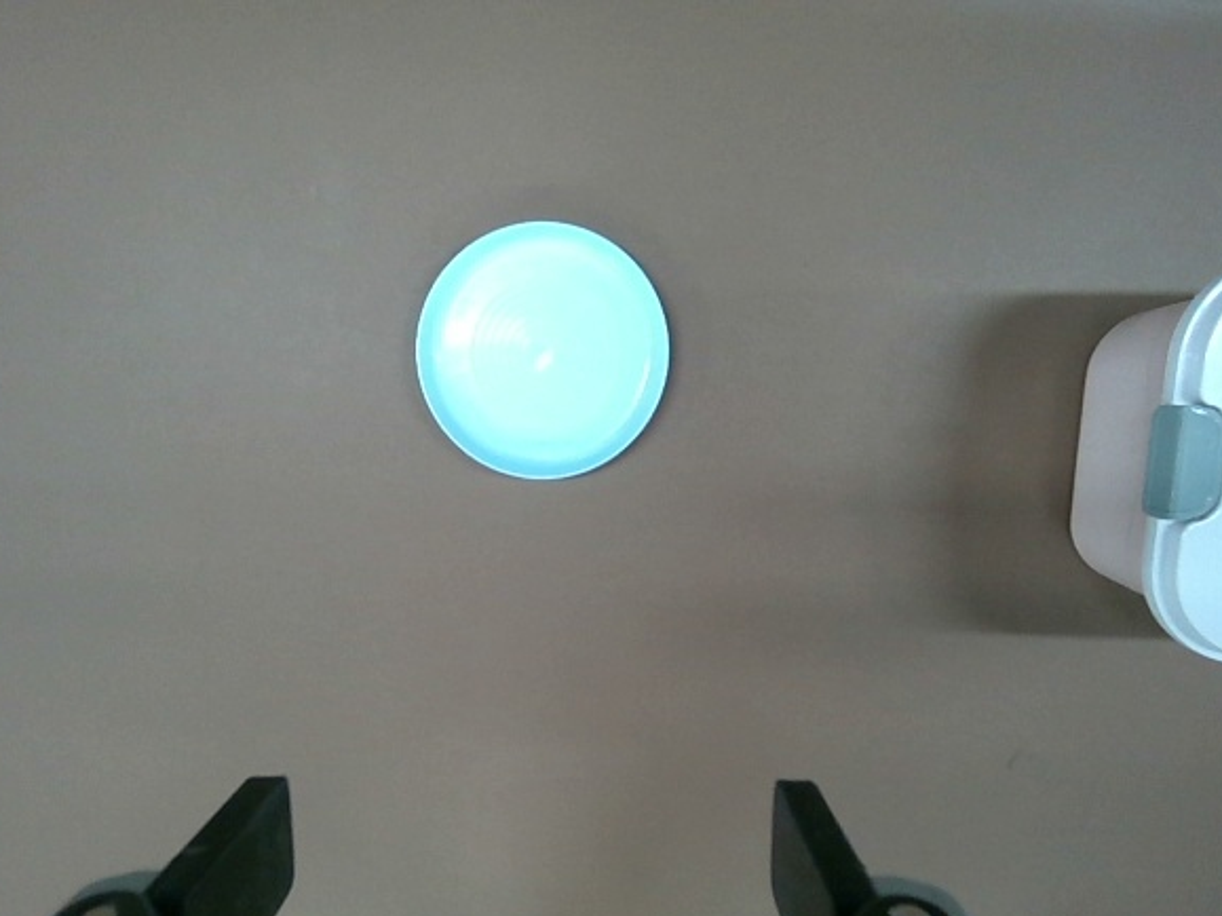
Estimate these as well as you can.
Input: Find the true width of the light blue plate. I need it in centimeters.
Output: That'd be about 18.4 cm.
